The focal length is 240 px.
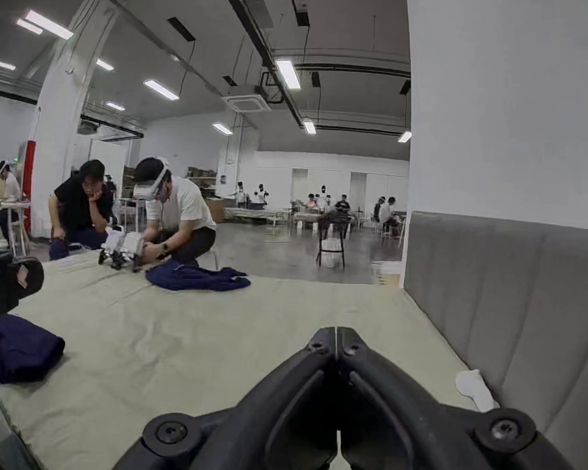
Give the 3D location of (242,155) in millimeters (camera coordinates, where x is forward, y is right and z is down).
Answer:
(8406, -1913, -2840)

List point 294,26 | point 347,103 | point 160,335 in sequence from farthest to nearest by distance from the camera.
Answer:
point 347,103
point 294,26
point 160,335

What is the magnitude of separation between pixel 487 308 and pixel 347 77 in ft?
26.201

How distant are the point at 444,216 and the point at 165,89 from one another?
6.456m

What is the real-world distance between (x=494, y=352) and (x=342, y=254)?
9.587ft

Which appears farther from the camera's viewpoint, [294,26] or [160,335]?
[294,26]

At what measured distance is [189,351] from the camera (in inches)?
21.17

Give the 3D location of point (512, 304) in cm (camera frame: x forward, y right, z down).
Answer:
(31.8, 40.9, 14.3)

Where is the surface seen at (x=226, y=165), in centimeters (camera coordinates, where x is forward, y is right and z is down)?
(857.2, -254.0, -251.4)

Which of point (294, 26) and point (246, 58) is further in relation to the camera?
point (246, 58)

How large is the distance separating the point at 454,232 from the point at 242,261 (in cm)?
312.9

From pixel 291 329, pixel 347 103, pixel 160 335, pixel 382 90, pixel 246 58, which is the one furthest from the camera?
pixel 347 103

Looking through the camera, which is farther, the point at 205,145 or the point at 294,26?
the point at 205,145

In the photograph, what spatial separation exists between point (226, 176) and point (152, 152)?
3.779m

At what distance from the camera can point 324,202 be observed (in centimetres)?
790.9

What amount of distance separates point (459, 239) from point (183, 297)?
955 millimetres

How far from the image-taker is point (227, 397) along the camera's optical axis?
0.405 metres

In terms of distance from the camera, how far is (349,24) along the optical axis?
13.476 ft

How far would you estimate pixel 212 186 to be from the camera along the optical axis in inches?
344.26

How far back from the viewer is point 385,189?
294.77 inches

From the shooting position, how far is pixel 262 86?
5232mm

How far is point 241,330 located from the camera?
67.3 centimetres

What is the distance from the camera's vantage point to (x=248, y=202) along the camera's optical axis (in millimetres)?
8421
